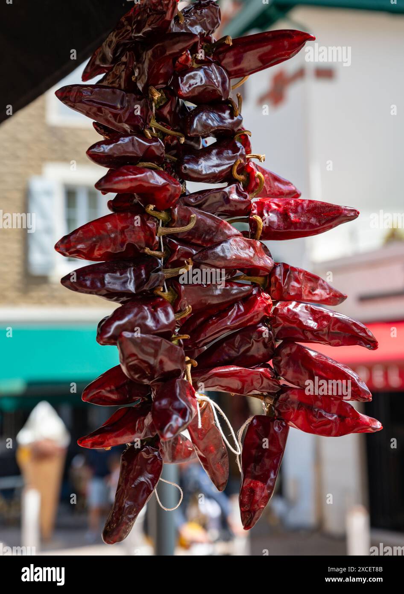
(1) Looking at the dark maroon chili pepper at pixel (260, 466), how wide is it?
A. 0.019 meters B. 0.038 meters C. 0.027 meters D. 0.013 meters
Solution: B
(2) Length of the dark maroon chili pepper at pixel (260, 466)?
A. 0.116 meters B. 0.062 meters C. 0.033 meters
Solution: A
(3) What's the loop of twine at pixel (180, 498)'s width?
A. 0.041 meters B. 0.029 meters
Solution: B
